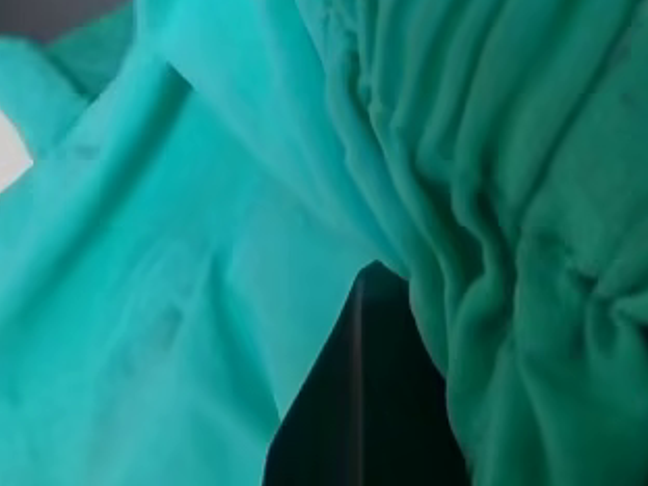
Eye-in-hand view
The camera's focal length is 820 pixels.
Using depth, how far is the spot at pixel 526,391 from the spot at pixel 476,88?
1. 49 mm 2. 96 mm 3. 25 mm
3
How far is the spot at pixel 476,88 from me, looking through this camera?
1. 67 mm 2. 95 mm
1
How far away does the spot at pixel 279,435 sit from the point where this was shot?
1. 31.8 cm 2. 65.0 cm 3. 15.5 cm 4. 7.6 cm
4
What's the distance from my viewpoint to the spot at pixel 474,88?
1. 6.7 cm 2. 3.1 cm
1
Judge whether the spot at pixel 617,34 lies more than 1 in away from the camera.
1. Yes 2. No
1
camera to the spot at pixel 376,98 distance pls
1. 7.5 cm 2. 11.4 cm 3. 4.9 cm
1
